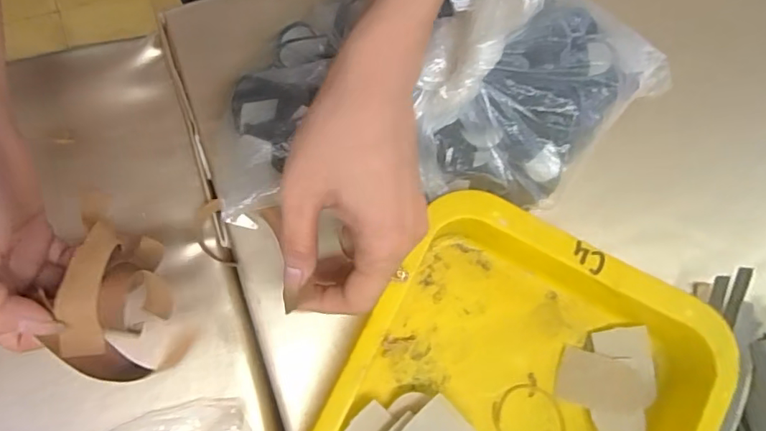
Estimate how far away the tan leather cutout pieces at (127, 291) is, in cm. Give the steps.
Opposite edges: (154, 238), (97, 380)
Physical size: about 7.8 cm
Size in the image = sqrt((154 - 97)^2 + (380 - 238)^2) = 153 px
Focal length: about 530 px
Depth = focal length * physical size / size in the image = 530 * 7.8 / 153 = 27.0 cm
